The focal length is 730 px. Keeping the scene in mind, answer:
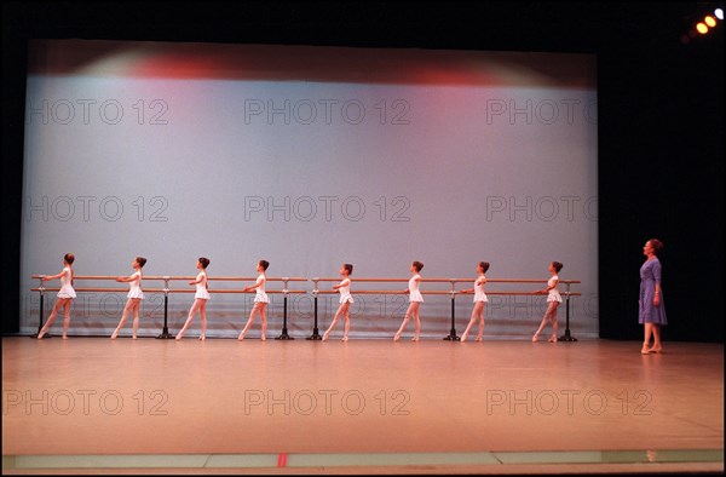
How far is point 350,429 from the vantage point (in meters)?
3.93

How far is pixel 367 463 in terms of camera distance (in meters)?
3.17

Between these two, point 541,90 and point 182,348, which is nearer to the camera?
point 182,348

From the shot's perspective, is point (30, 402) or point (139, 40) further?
point (139, 40)

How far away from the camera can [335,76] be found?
1216cm

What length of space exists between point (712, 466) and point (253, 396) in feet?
9.76

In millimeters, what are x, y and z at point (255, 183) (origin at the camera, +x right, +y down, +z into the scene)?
(-1767, -908, 11984)

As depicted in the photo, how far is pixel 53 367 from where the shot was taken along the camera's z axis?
269 inches

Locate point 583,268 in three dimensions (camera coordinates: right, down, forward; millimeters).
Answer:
(3684, 495, 12117)

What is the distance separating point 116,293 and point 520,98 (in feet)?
24.5

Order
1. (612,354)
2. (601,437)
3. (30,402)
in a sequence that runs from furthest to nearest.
(612,354), (30,402), (601,437)

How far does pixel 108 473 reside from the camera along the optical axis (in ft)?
9.61

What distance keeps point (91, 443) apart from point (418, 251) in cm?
888

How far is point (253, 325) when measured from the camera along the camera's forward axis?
12.2 metres

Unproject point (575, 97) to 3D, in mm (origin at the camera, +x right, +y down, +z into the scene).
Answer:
(3609, -2395, 12344)

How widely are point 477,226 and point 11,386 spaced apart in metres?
8.18

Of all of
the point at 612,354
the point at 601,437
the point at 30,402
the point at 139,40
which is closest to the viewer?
the point at 601,437

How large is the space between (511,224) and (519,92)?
2.26 meters

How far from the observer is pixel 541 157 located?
12211 mm

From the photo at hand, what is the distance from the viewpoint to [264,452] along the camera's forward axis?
3396 mm

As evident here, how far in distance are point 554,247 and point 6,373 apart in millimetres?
8605

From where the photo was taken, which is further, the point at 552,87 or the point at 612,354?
the point at 552,87

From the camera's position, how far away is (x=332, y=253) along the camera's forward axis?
473 inches
